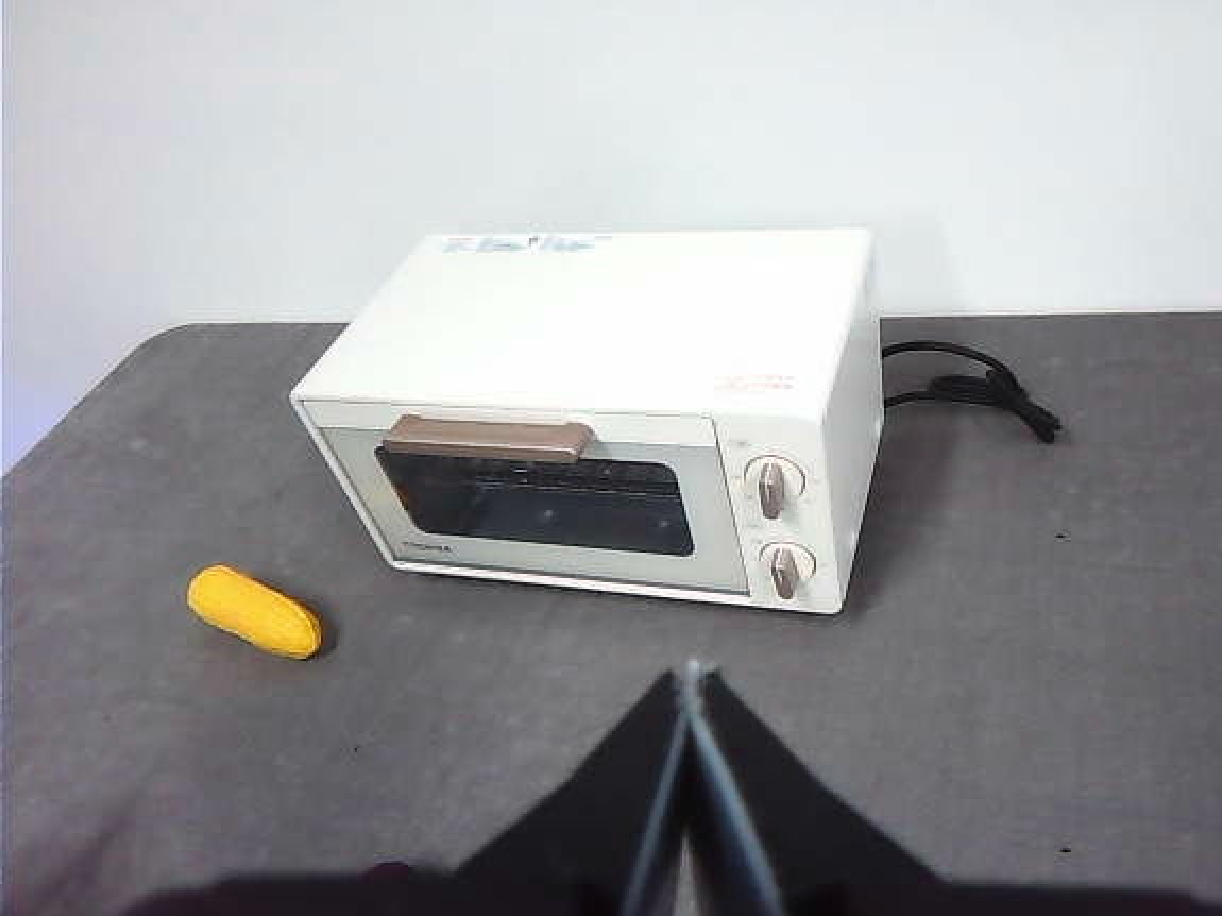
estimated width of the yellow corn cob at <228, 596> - 4.2 cm
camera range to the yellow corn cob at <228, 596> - 74.3 cm
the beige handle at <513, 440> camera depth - 58.5 cm
